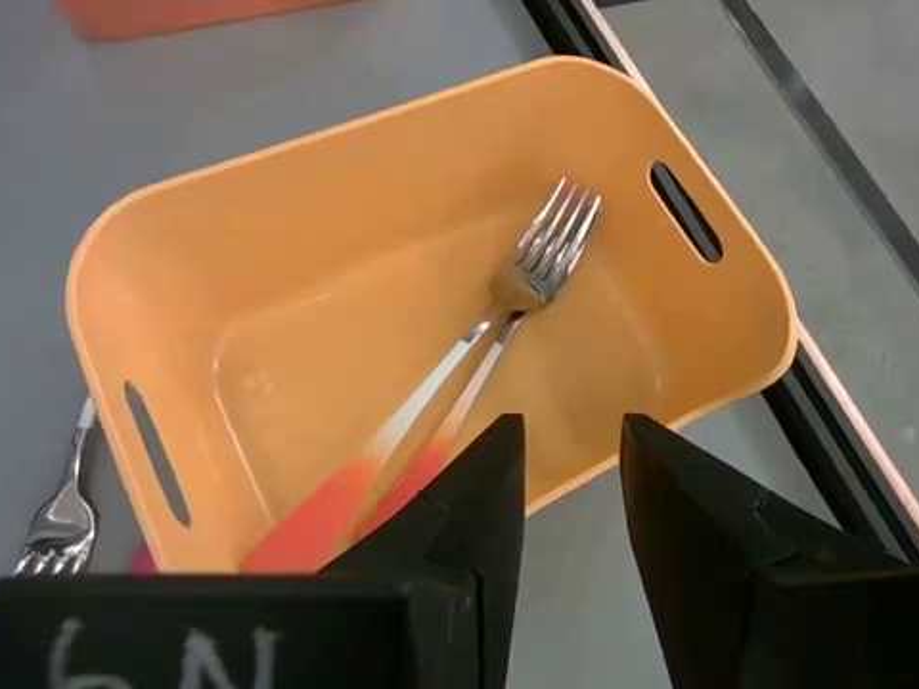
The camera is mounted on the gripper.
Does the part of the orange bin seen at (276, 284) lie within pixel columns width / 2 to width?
no

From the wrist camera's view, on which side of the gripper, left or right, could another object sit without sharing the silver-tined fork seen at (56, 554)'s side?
right

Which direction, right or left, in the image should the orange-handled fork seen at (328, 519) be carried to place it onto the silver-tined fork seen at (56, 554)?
left

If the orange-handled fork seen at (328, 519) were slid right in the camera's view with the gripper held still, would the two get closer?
yes

